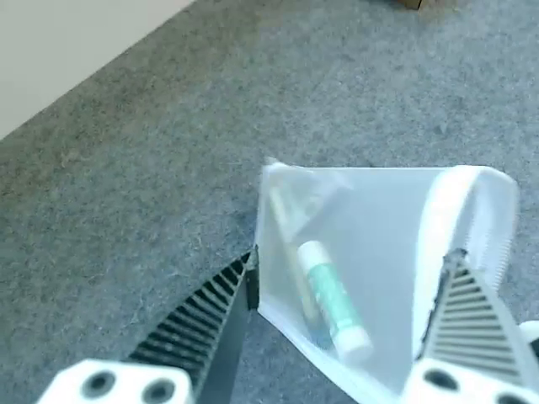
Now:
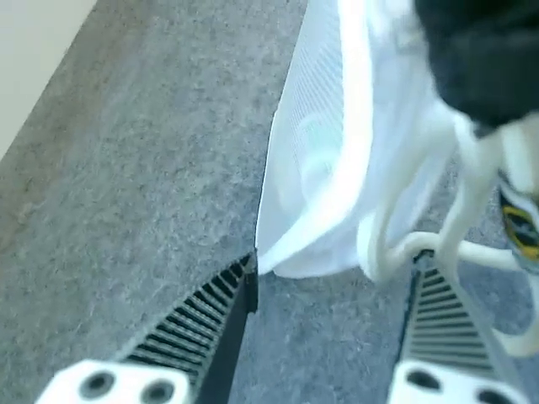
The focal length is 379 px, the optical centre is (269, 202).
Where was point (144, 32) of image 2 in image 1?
[226, 55]
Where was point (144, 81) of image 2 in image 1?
[213, 97]
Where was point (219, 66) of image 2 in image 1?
[279, 119]
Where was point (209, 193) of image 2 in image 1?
[237, 217]
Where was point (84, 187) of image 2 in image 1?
[131, 162]
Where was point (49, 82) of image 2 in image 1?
[126, 51]
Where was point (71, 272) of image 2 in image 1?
[97, 228]
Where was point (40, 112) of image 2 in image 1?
[109, 75]
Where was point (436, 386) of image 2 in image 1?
on the gripper
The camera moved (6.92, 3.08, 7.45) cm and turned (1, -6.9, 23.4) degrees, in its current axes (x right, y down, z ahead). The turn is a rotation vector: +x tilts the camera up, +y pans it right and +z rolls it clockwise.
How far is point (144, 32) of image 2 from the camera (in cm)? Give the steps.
Match in image 1: (226, 55)
Lens distortion: small
With the camera's turn undone = (226, 55) rotated by (-1, 6.9, -23.4) degrees = (218, 84)
Disparity in x = 218 − 144 = 74 px
Pixels from centre = 218 − 269 = -51 px
Depth = (focal length × move right − pixels from centre × move ahead) ÷ disparity = (379 × 6.92 − (-51) × 7.45) ÷ 74 = (2622.68 − (-379.95)) ÷ 74 = 3002.63 ÷ 74 = 40.6 cm
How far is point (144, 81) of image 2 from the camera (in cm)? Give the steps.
Match in image 1: (213, 97)
Lens distortion: small
With the camera's turn undone = (213, 97) rotated by (-1, 6.9, -23.4) degrees = (223, 127)
Disparity in x = 223 − 144 = 79 px
Pixels from centre = 223 − 269 = -46 px
Depth = (focal length × move right − pixels from centre × move ahead) ÷ disparity = (379 × 6.92 − (-46) × 7.45) ÷ 79 = (2622.68 − (-342.7)) ÷ 79 = 2965.38 ÷ 79 = 37.5 cm
